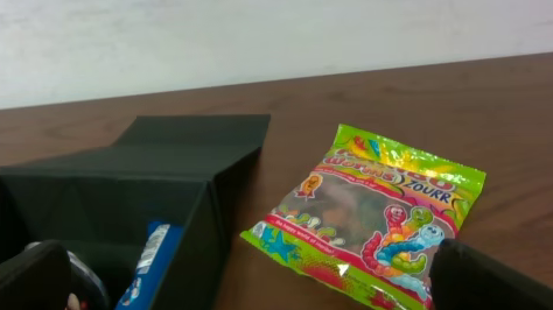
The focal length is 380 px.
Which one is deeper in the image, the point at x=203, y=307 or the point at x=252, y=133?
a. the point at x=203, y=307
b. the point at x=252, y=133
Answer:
b
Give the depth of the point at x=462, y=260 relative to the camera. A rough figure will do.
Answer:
4 inches.
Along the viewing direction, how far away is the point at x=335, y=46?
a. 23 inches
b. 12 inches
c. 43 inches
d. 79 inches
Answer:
a
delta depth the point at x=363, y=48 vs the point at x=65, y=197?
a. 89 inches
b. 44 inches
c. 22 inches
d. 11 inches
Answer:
d
